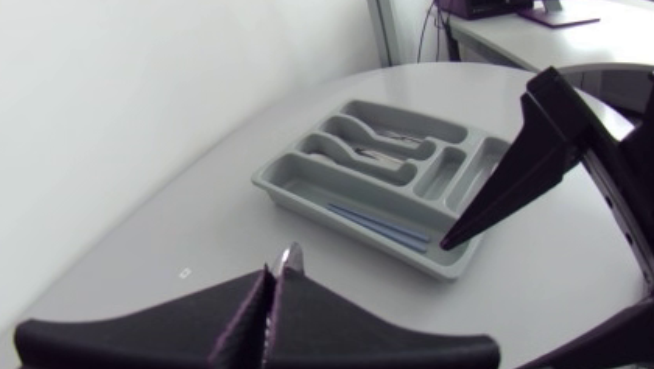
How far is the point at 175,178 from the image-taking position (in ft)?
2.454

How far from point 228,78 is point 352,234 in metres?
0.546

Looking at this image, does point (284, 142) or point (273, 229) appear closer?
point (273, 229)

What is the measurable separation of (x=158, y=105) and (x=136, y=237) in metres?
0.290

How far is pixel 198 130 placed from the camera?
2.592 ft

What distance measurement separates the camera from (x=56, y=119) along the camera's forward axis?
1.695ft

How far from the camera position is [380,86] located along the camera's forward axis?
0.857 metres

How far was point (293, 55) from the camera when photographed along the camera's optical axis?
3.196 feet

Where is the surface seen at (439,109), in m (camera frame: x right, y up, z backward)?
(0.240, 0.156, -0.708)

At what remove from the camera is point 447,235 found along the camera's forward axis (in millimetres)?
157

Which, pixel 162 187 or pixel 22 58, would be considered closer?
pixel 22 58

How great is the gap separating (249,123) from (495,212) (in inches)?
30.88

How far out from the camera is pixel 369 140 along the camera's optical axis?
0.637m

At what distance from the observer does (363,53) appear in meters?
1.245

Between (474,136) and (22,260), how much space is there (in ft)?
2.882

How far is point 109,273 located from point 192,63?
49.0cm

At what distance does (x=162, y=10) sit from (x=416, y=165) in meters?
0.602

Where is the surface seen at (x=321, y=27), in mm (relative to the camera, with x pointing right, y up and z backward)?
(-8, 494, -1034)

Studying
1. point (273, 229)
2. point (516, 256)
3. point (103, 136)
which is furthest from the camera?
point (103, 136)

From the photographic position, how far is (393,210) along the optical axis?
0.501 meters

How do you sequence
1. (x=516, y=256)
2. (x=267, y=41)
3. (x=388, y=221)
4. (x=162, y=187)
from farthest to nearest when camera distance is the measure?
(x=267, y=41), (x=162, y=187), (x=388, y=221), (x=516, y=256)

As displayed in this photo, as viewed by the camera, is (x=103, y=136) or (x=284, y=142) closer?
(x=103, y=136)

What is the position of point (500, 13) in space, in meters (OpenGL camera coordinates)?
(0.689, 0.650, -1.134)
